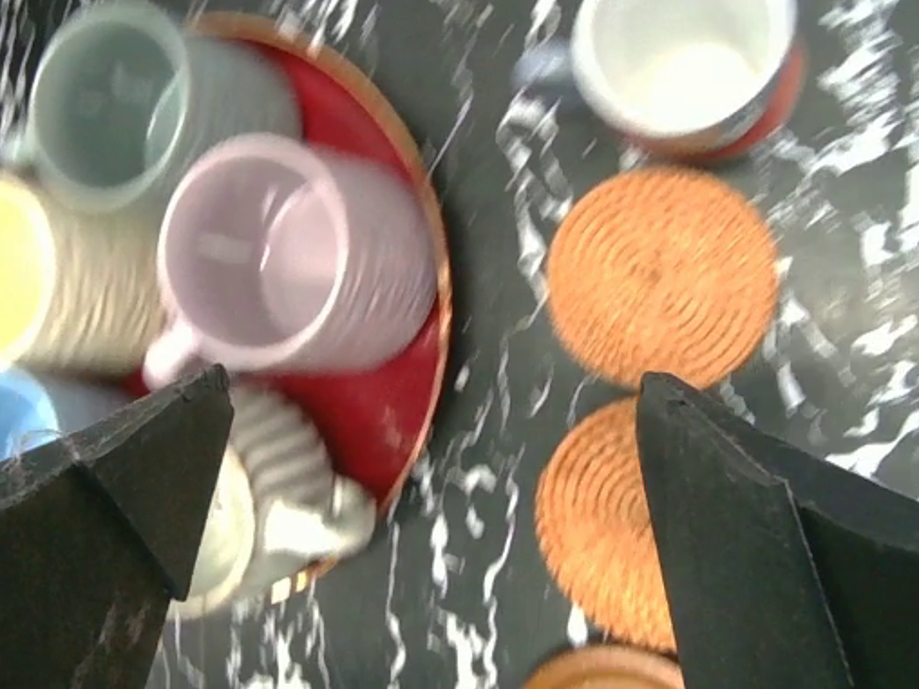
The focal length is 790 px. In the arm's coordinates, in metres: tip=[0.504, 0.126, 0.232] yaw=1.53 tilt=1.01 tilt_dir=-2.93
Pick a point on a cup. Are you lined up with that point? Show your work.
Cup: at (293, 235)
Spot straight below the gripper: (623, 372)
Gap right in the picture ≈ -0.144 m
Gap up in the picture ≈ 0.063 m
Picture right, in the arm's axes = (cos(yaw), sin(yaw)) = (cos(1.53), sin(1.53)) = (0.041, 0.999)
Picture up, in the arm's axes = (-sin(yaw), cos(yaw)) = (-0.999, 0.041)
Move = gap right × picture right + gap up × picture up = -0.144 × (0.041, 0.999) + 0.063 × (-0.999, 0.041) = (-0.069, -0.141) m
New position = tip + move = (0.504, 0.126) + (-0.069, -0.141) = (0.435, -0.015) m
Length of the move = √((-0.069)² + (-0.141)²) = 0.157 m
Lined up (within 0.02 m)? 0.157 ≥ 0.02, so no
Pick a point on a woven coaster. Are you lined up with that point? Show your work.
Woven coaster: at (661, 266)
Spot straight below the gripper: (623, 372)
Gap right in the picture ≈ 0.018 m
Gap up in the picture ≈ 0.046 m
Picture right, in the arm's axes = (cos(yaw), sin(yaw)) = (cos(1.53), sin(1.53)) = (0.041, 0.999)
Picture up, in the arm's axes = (-sin(yaw), cos(yaw)) = (-0.999, 0.041)
Move = gap right × picture right + gap up × picture up = 0.018 × (0.041, 0.999) + 0.046 × (-0.999, 0.041) = (-0.045, 0.020) m
New position = tip + move = (0.504, 0.126) + (-0.045, 0.020) = (0.459, 0.146) m
Length of the move = √((-0.045)² + 0.020²) = 0.049 m
Lined up (within 0.02 m)? 0.049 ≥ 0.02, so no
